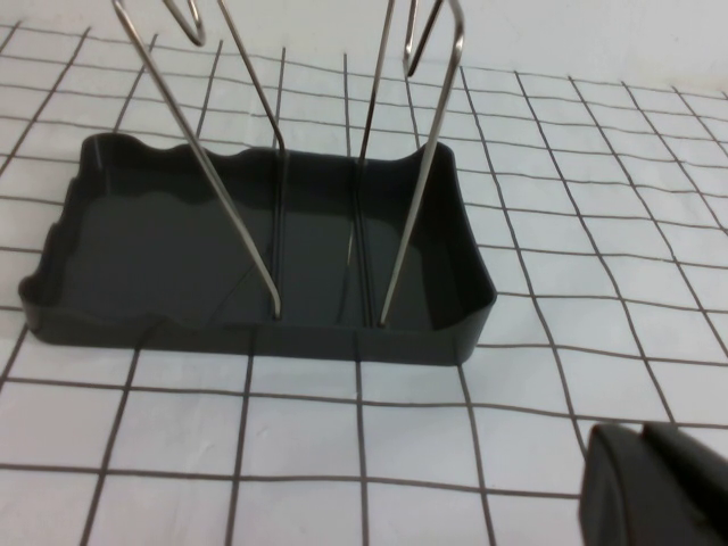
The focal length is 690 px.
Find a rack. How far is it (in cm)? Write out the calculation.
Location: (149, 228)
Edges: (73, 182), (456, 182)
Apparent size = 456 − 73 = 383 px
Actual size ≈ 21.1 cm
Depth = focal length × actual size ÷ apparent size = 690 × 21.1 ÷ 383 = 38.0 cm
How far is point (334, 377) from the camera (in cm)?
31.5
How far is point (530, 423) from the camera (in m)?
0.318
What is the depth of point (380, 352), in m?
0.322
